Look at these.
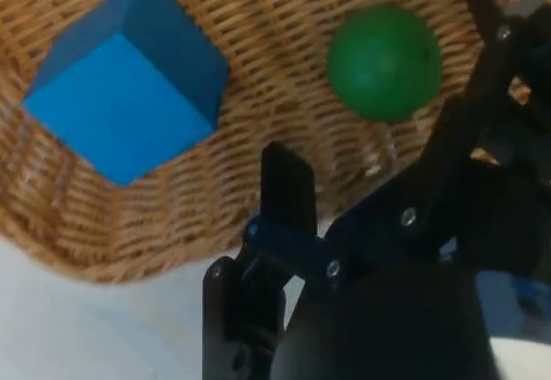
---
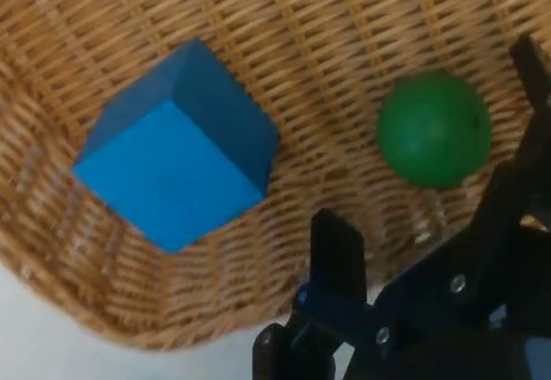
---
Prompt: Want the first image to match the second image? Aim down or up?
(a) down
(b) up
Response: (b)

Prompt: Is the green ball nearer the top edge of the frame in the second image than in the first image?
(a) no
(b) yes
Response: (a)

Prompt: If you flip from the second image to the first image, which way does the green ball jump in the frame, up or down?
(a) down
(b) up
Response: (b)

